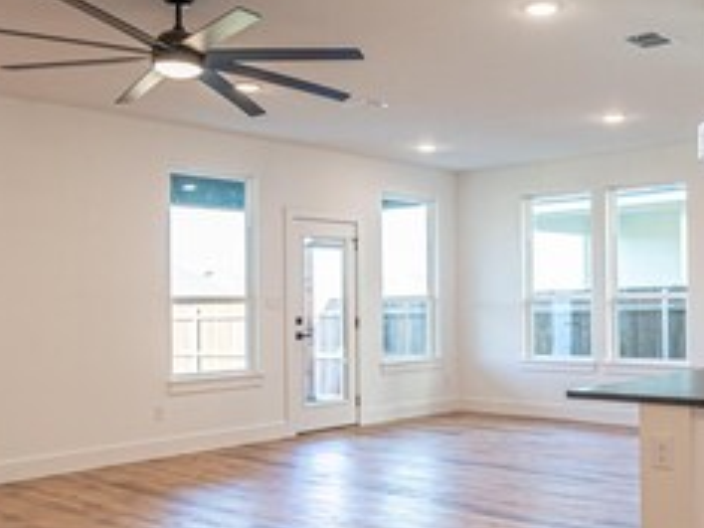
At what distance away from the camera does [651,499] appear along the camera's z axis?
2986 mm

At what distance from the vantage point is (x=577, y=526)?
14.9ft

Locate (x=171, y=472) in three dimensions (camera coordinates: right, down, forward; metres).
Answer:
(-1.26, 1.52, 6.57)

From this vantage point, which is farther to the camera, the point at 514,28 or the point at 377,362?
the point at 377,362

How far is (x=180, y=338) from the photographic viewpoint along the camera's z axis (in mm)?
7516

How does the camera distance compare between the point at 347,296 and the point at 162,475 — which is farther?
the point at 347,296

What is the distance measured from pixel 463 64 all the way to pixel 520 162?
384 cm

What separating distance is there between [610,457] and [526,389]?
262 cm

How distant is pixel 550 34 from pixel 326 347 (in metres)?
4.62

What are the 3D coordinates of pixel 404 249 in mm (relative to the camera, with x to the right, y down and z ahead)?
(616, -159, 9479)

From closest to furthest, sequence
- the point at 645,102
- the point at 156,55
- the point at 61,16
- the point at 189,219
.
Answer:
the point at 156,55 < the point at 61,16 < the point at 645,102 < the point at 189,219

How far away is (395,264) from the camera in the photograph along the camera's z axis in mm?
9365

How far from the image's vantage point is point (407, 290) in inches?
371

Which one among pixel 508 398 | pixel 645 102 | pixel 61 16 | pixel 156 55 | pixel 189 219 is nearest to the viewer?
pixel 156 55

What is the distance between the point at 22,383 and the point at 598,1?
475cm

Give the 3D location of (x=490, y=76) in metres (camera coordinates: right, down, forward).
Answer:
(0.92, -1.22, 5.59)

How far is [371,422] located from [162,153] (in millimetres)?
3311

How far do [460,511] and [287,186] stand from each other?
13.3ft

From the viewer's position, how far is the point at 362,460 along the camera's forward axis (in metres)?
6.74

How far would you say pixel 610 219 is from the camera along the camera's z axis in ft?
27.6

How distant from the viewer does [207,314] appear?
7.69 meters

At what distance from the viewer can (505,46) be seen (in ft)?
16.2

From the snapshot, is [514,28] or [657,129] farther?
[657,129]
